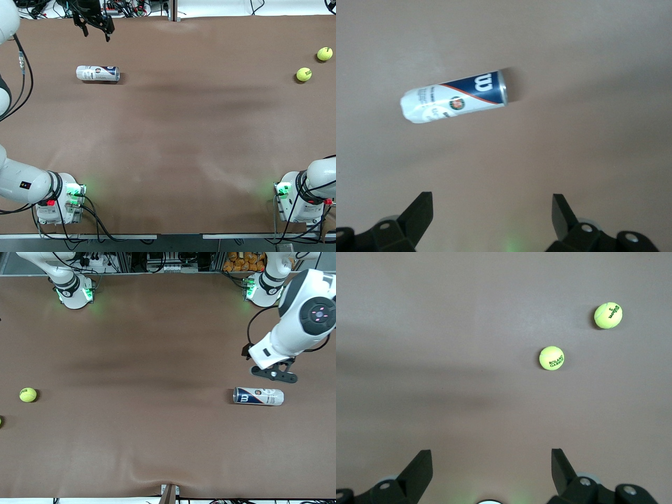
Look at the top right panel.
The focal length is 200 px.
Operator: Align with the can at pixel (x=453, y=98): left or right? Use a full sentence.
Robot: To center on the can at pixel (x=453, y=98), the arm must translate left.
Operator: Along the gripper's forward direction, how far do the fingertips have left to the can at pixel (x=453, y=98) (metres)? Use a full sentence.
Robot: In the pointing direction, the distance still to close between the jaws and the can at pixel (x=453, y=98) is 0.238 metres.
